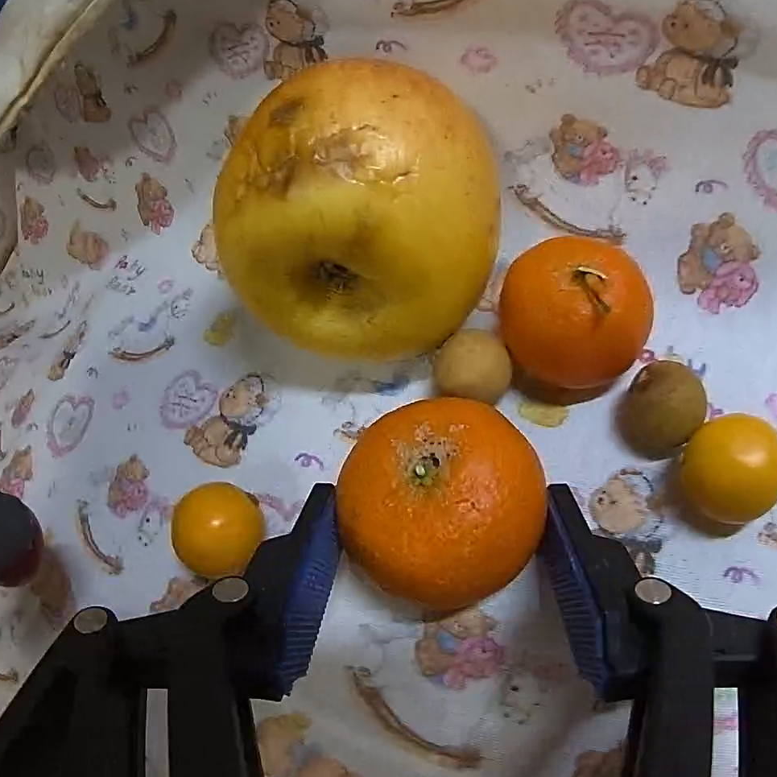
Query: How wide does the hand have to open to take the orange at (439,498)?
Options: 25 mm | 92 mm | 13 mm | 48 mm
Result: 48 mm
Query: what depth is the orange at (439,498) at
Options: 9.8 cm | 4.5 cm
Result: 9.8 cm
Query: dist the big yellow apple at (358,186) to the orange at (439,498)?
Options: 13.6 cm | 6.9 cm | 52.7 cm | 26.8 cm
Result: 6.9 cm
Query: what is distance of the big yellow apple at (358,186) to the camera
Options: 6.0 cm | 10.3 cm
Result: 10.3 cm
